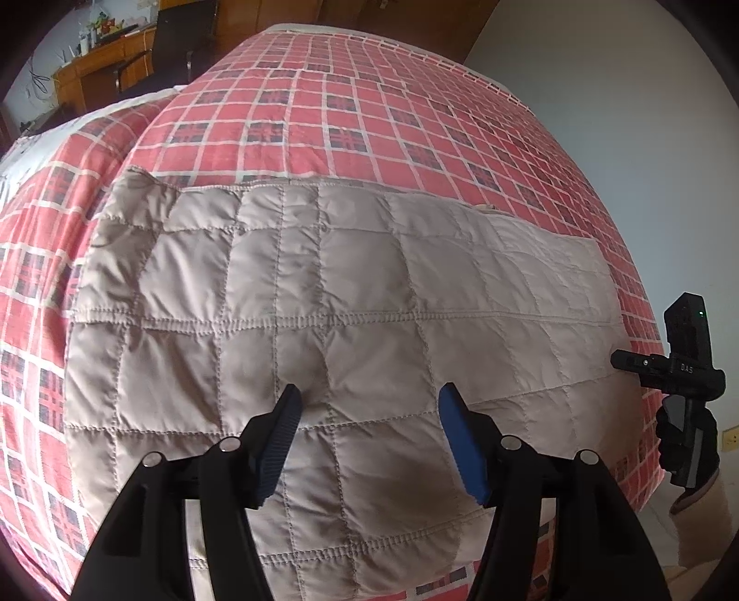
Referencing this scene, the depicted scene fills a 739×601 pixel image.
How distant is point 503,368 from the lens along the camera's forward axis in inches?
6.42

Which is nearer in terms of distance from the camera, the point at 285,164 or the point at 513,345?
the point at 513,345

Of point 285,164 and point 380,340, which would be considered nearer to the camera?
point 380,340

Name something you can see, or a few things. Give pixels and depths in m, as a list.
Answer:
- red plaid bedspread (370, 120): 0.315 m
- beige quilted garment (350, 323): 0.150 m

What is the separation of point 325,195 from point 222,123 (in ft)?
0.694

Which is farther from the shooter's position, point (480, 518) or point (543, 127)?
point (543, 127)

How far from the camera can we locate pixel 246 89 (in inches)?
11.36

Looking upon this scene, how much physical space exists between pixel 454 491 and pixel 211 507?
0.119 metres

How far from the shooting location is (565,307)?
8.30 inches

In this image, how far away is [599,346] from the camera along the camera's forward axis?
0.682 feet

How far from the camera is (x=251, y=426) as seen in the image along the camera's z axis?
0.278 ft

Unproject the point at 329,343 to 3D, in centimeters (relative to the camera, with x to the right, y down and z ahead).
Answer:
(-2.0, 1.4, 14.3)

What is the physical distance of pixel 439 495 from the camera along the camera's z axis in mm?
120

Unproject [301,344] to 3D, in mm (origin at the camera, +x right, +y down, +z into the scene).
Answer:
(-34, 14, 139)

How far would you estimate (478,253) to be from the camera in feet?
0.666

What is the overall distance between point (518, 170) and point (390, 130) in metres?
0.239

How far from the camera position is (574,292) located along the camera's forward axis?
226 millimetres

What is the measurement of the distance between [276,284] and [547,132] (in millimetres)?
1027
